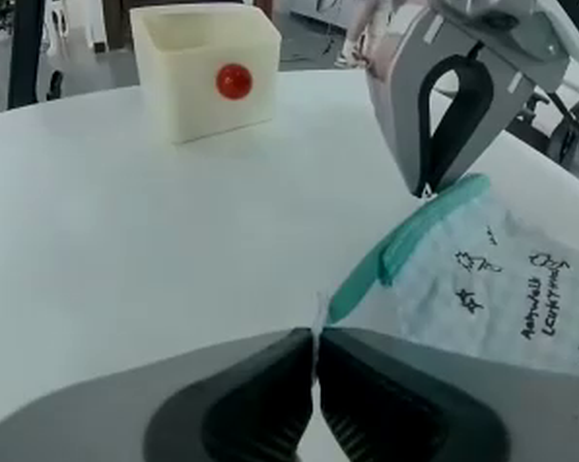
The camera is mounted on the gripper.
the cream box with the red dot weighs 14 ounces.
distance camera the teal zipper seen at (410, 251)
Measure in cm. 15.3
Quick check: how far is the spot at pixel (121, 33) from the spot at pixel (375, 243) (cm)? 279.6
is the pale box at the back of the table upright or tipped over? upright
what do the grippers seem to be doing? handling a zip pouch
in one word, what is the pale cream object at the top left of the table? box
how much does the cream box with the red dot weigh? the cream box weighs 14 ounces.
